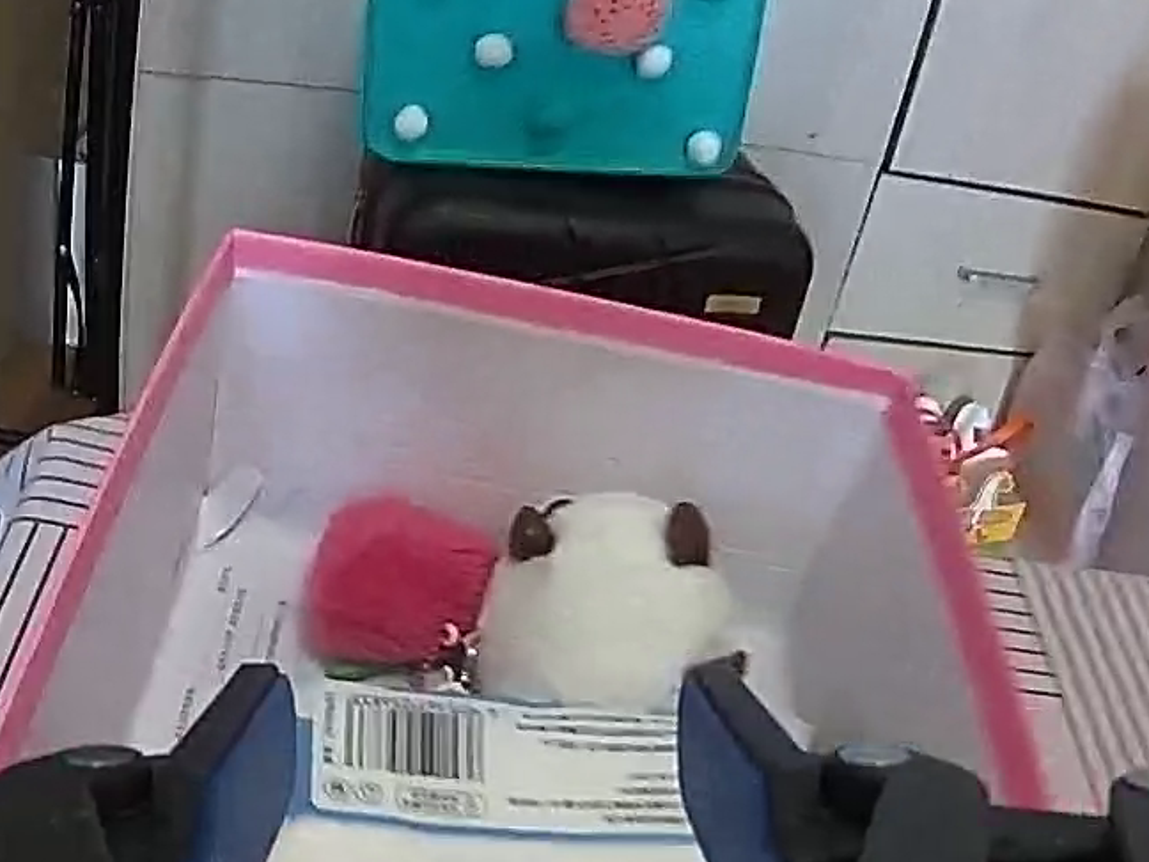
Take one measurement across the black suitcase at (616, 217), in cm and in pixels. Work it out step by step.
Actual span ~ 36.1 cm
Edge pixels: (364, 164), (810, 258)
Apparent span = sqrt((810 - 364)**2 + (258 - 164)**2) = 456 px
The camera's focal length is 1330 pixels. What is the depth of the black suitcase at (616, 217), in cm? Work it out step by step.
Distance = focal length * actual span / apparent span = 1330 * 36.1 / 456 = 105.3 cm
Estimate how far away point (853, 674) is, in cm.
36.1
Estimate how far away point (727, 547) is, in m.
0.41
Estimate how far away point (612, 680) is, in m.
0.34
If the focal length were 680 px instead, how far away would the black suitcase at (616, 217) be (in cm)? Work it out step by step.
Distance = focal length * actual span / apparent span = 680 * 36.1 / 456 = 53.8 cm
